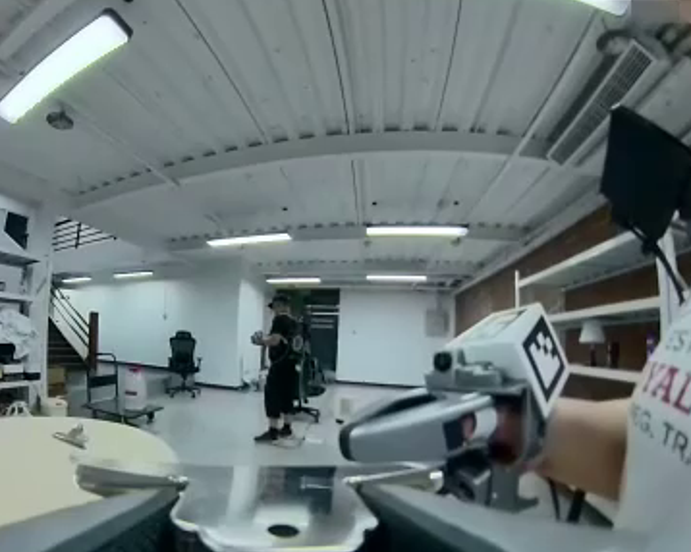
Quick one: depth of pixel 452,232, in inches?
125.9 inches
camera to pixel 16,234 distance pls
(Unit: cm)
184.8 centimeters
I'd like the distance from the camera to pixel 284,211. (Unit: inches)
138.1 inches
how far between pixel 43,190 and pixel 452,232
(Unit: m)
4.273 meters
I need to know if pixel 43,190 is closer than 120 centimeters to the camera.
no
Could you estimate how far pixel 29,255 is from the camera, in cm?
165.4 centimeters
